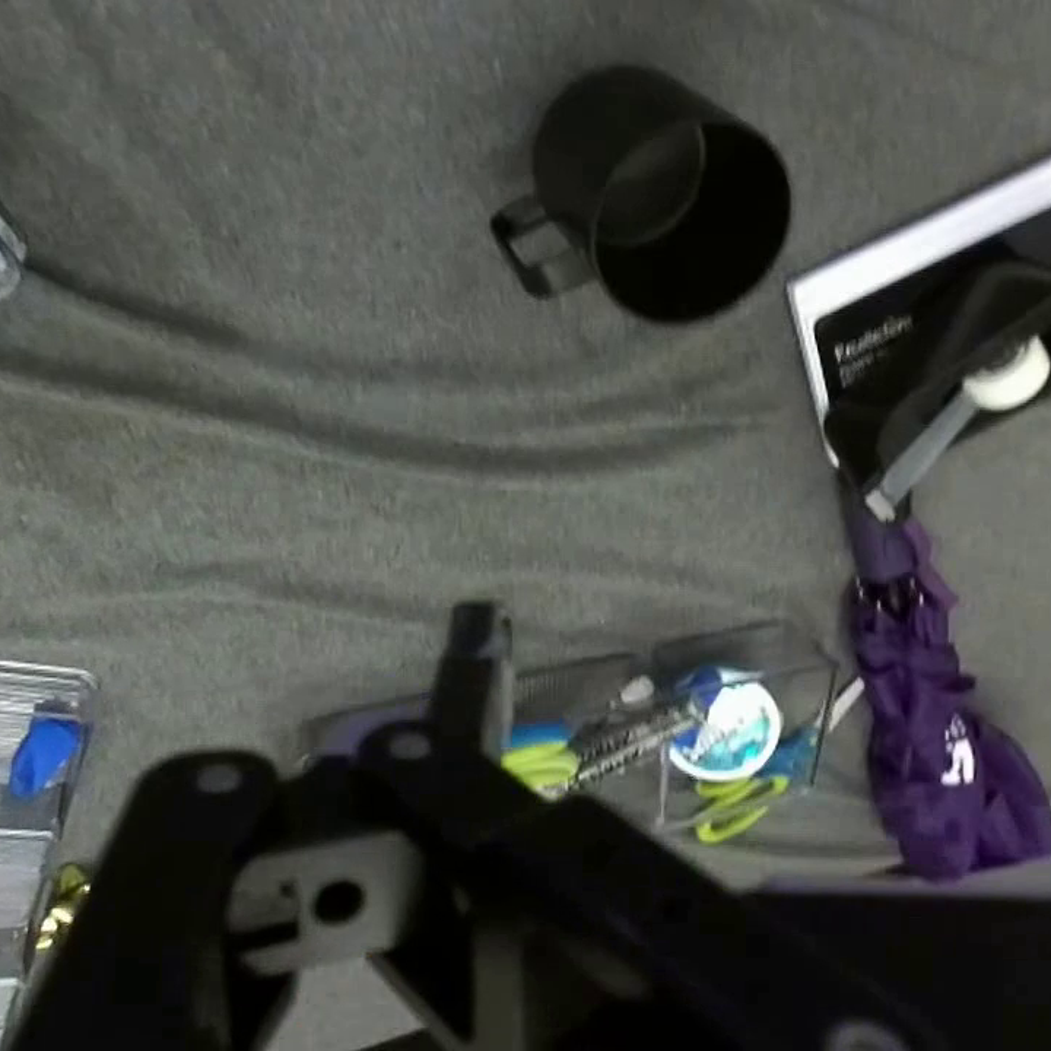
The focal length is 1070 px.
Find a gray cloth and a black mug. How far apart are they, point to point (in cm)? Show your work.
Gray cloth: pixel (272, 440), depth ≈ 50.7 cm
Black mug: pixel (660, 235), depth ≈ 47.1 cm
Gap in the image plane ≈ 20.2 cm
Depth gap = 50.7 − 47.1 = 3.6 cm
Straight-line distance = √(gap in the image plane² + depth gap²) = √(20.2² + 3.6²) = 20.5 cm
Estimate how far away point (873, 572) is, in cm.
67.9
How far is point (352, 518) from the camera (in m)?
0.559
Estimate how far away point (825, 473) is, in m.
0.642
